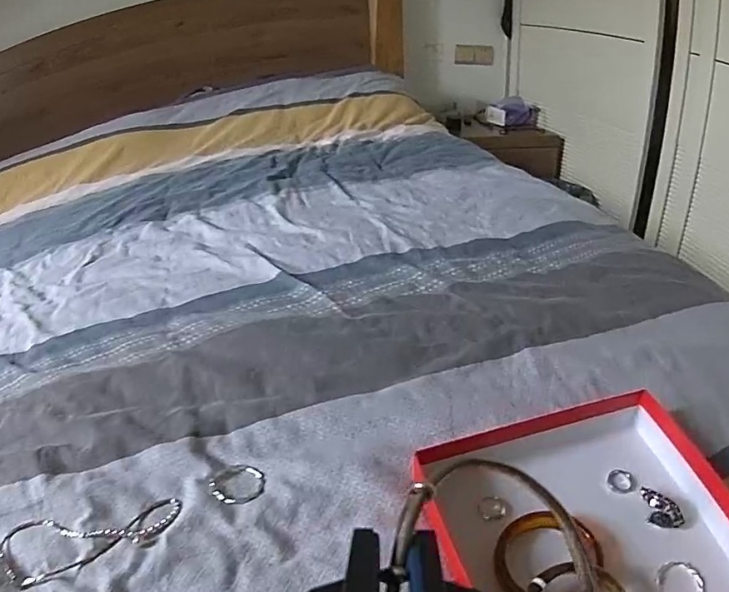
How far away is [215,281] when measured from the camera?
647 mm

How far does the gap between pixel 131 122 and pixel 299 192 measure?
29.56 inches

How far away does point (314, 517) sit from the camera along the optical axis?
0.329m

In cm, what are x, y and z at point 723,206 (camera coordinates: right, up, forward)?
(95.9, 30.4, 114.2)

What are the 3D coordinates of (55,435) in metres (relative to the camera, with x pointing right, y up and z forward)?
(-0.295, -0.114, 0.408)

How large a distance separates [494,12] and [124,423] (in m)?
2.052

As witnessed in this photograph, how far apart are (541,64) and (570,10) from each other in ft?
0.927

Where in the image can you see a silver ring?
(237,487)

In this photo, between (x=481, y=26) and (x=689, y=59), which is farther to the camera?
(x=481, y=26)

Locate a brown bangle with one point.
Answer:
[536,516]

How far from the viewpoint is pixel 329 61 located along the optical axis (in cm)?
169.1

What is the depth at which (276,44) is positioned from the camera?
1.607 meters

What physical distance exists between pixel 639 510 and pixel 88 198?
1.190 meters

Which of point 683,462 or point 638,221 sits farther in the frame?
point 638,221

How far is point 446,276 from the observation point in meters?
0.612

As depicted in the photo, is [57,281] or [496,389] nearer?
[496,389]

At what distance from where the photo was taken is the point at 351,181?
0.971 m

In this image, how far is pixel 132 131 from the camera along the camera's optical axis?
128.2 cm

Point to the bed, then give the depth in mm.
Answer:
(236, 283), 638 mm

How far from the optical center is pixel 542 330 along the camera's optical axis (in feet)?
1.632
